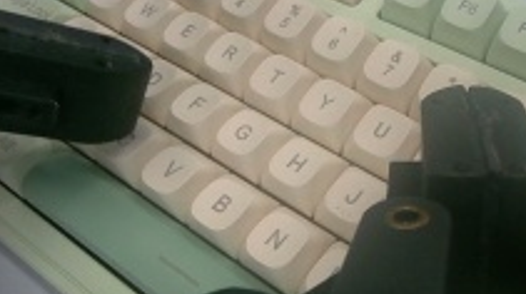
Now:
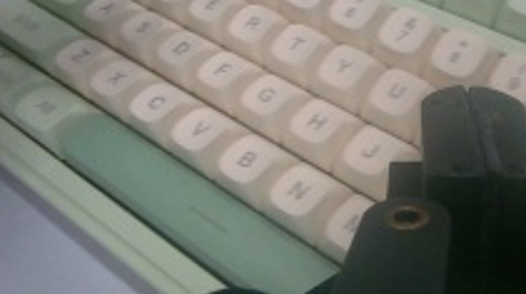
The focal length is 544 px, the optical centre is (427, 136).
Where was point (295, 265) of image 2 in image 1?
out of view
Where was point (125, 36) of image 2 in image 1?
hidden
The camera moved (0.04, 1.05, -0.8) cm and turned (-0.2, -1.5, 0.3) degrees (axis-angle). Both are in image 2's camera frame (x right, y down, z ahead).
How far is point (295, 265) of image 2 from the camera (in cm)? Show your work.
Match in image 1: out of view, so can't triangulate
Depth ~ 13.2 cm
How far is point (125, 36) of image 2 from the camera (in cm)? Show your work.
Match in image 1: hidden, so can't triangulate
Depth ~ 17.7 cm
